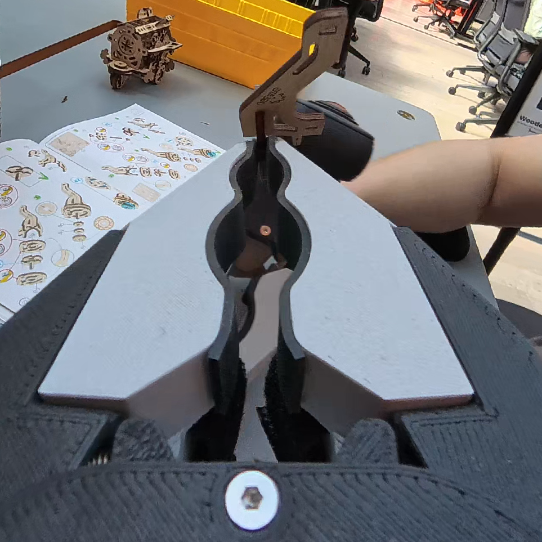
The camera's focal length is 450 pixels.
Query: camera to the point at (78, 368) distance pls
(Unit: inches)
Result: About 2.8 in.
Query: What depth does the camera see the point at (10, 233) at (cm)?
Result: About 32.4 cm.
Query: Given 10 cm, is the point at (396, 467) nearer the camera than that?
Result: Yes.
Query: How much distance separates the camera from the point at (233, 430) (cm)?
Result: About 28.4 cm.
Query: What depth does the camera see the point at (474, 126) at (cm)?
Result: About 327.5 cm.
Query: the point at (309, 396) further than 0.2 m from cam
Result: No.
